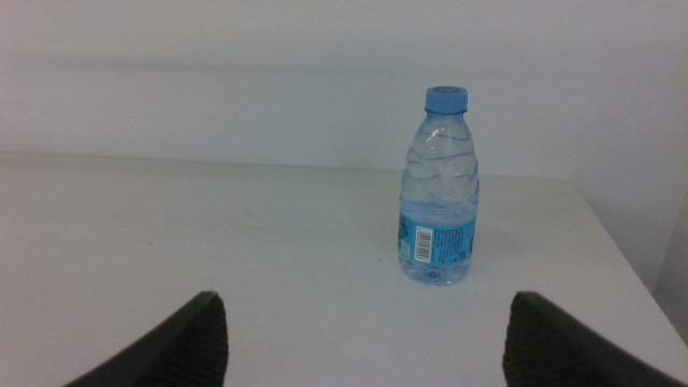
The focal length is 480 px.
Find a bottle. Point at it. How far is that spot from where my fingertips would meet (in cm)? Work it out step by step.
Where the fingertips would meet: at (366, 327), depth ≈ 11.9 cm
Bottle: at (441, 187), depth ≈ 38.1 cm
Forward = object depth - fingertip depth = 38.1 - 11.9 = 26.2 cm
Right of the fingertips ≈ 7.5 cm
Down from the fingertips ≈ -3.9 cm
Straight-line distance = √(forward² + right² + down²) = √(26.2² + 7.5² + (-3.9)²) = 27.5 cm
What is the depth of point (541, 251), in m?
0.469
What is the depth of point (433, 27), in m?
0.564
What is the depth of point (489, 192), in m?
0.592
